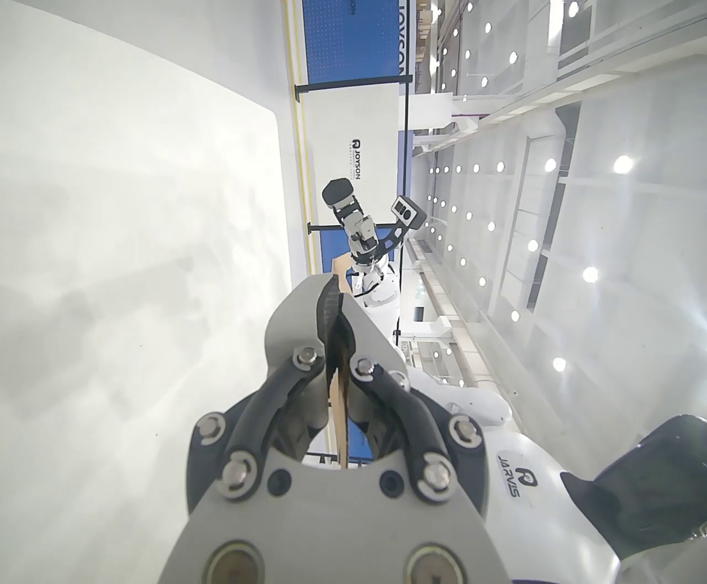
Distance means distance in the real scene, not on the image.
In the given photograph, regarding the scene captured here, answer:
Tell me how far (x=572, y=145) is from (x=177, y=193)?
5890mm

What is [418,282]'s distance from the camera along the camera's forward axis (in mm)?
7087

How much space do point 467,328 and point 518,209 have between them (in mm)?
2879

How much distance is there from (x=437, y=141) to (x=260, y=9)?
4877 millimetres

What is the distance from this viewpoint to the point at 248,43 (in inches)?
66.51

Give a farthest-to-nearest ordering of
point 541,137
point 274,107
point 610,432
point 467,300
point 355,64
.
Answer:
point 467,300, point 541,137, point 610,432, point 355,64, point 274,107

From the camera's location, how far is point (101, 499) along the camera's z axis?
0.231 meters

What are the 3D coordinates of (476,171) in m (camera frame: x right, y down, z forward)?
(3.294, -2.980, 6.136)

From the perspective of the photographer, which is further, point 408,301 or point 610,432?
point 408,301

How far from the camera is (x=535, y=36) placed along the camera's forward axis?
11.954 feet

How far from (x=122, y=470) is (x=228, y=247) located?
1.119 ft

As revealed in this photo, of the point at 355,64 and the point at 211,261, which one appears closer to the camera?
the point at 211,261

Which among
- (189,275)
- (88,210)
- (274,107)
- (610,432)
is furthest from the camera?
(610,432)

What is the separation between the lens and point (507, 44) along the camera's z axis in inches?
166.61

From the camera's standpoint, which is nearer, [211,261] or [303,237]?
[211,261]

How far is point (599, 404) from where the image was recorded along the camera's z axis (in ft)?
11.542

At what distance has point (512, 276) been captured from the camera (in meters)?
5.257

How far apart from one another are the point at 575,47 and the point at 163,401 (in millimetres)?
5747

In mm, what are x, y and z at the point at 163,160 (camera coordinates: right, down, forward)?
(-209, -163, 306)

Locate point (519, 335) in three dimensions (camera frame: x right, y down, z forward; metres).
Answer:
(3.537, 0.760, 5.030)

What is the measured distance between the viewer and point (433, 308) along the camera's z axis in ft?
22.766

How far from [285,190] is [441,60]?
505.5 cm

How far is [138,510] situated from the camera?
27.5 centimetres
